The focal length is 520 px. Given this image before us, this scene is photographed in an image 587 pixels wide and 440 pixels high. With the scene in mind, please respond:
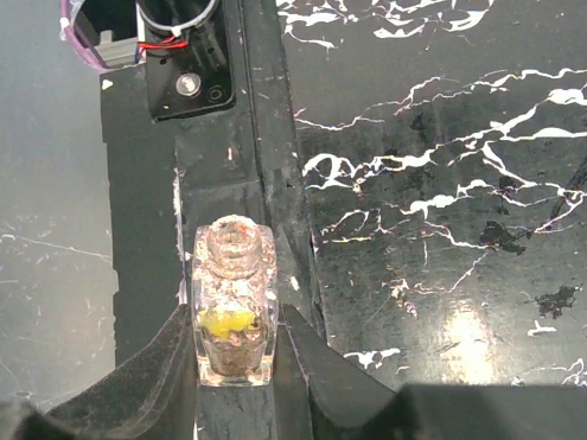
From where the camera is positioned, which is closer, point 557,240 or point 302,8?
point 557,240

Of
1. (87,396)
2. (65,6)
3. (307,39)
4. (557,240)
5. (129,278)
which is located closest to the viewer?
(87,396)

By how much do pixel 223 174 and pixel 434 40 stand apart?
0.604 ft

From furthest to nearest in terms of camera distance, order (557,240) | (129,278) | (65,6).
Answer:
(65,6), (129,278), (557,240)

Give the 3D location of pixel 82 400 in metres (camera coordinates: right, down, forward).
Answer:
(-0.033, 0.028, 0.075)

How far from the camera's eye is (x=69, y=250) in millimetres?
383

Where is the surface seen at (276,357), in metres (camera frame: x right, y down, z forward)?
(-0.004, 0.032, 0.119)

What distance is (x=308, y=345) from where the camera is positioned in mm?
110

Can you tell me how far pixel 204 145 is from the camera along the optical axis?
1.303 feet

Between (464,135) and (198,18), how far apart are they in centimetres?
21.9

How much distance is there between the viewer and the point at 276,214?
380 mm

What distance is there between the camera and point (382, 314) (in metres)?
0.343

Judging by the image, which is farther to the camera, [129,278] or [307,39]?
[307,39]

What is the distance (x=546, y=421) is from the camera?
38mm

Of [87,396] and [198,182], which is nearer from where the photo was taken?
[87,396]

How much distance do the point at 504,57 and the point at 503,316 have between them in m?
0.183

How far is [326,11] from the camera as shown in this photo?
0.414 m

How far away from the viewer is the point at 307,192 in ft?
1.227

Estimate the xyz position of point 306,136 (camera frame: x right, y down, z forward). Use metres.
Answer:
(0.009, -0.061, 0.386)

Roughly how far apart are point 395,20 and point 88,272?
11.83 inches

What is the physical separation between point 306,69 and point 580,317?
0.829ft

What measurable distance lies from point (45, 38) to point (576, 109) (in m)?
0.426

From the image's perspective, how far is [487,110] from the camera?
0.374m
